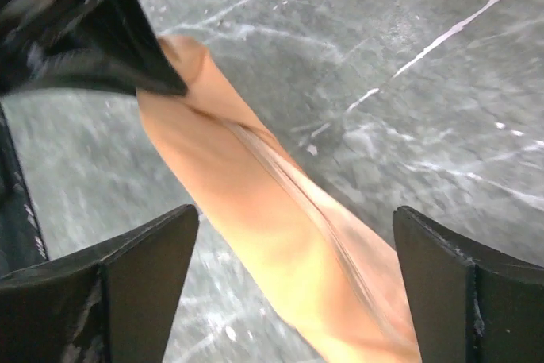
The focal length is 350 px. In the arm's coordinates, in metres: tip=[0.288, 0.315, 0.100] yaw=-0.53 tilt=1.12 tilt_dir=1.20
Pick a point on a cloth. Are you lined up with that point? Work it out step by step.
Cloth: pixel (322, 265)
Going straight down, the gripper lands at: (339, 225)
Gap right in the picture ~ -0.012 m
Gap up in the picture ~ -0.025 m
Picture right, in the arm's axes = (cos(yaw), sin(yaw)) = (cos(-0.53), sin(-0.53)) = (0.863, -0.506)
Picture up, in the arm's axes = (-sin(yaw), cos(yaw)) = (0.506, 0.863)
Move = gap right * picture right + gap up * picture up = -0.012 * (0.863, -0.506) + (-0.025) * (0.506, 0.863) = (-0.023, -0.016) m
New position = tip + move = (0.288, 0.315) + (-0.023, -0.016) = (0.265, 0.299) m
Length of the move = sqrt((-0.023)**2 + (-0.016)**2) = 0.028 m
Lined up (within 0.02 m)? 0.028 >= 0.02, so no
